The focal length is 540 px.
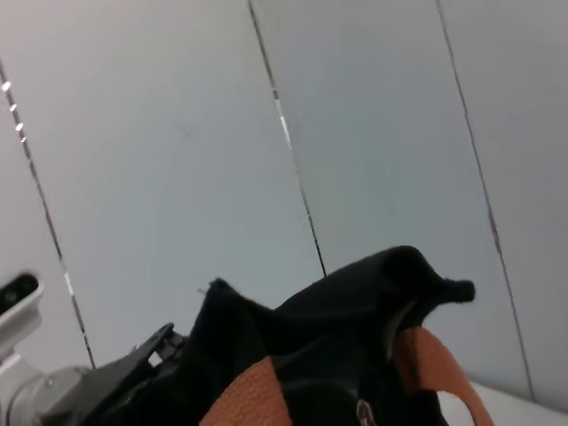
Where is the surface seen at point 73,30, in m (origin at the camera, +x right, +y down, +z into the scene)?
(-0.321, -0.272, 0.804)

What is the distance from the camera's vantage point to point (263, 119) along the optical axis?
916mm

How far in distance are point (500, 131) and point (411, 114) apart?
13.5cm

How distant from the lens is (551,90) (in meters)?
0.502

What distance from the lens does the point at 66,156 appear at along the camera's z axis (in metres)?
0.799

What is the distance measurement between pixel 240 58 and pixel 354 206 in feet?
1.031

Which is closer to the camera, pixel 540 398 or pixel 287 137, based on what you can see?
pixel 540 398

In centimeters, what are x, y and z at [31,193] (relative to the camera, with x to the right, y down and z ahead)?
(-37.2, -2.9, 78.1)

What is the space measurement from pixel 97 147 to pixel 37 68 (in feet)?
0.448

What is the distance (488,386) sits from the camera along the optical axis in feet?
2.201

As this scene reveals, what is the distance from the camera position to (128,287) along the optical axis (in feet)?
2.736

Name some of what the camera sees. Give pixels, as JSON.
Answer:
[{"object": "bag", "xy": [355, 337]}]

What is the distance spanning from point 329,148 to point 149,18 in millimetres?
346

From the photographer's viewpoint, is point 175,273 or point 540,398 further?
point 175,273

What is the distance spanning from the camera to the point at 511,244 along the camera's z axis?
1.914 ft

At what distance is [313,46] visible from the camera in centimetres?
81.8

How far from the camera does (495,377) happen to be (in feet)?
2.137
